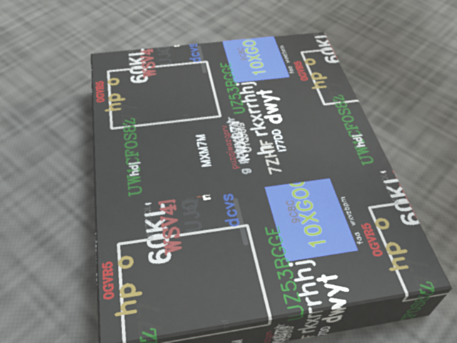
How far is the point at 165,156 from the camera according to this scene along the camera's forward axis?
0.196 m

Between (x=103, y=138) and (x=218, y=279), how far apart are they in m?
0.077

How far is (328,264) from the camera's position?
0.169 metres

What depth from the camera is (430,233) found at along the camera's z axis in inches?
8.11

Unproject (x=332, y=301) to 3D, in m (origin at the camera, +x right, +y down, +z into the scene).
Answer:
(0.033, 0.042, 0.160)

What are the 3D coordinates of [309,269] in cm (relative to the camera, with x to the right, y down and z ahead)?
(2.7, 3.3, 16.7)

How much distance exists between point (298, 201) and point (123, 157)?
2.72 inches

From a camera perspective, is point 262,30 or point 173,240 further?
point 262,30

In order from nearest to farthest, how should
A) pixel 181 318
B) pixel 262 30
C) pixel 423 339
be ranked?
pixel 181 318 < pixel 423 339 < pixel 262 30

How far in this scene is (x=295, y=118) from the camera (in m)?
0.211

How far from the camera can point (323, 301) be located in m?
0.160

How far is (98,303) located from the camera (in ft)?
0.518

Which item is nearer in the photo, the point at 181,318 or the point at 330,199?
the point at 181,318

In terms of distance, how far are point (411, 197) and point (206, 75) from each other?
0.105 metres

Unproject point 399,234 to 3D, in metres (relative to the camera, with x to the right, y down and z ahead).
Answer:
(0.060, 0.022, 0.177)

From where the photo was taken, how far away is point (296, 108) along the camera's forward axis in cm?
21.5

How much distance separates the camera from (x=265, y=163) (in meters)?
0.195

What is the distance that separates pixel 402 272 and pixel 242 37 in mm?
168

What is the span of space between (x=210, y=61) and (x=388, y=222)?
10.9cm

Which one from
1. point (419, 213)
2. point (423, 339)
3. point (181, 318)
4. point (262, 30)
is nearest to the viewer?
point (181, 318)

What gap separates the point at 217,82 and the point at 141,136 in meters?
0.045

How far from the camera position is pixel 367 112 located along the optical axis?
0.249 metres

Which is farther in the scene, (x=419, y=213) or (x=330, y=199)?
(x=419, y=213)
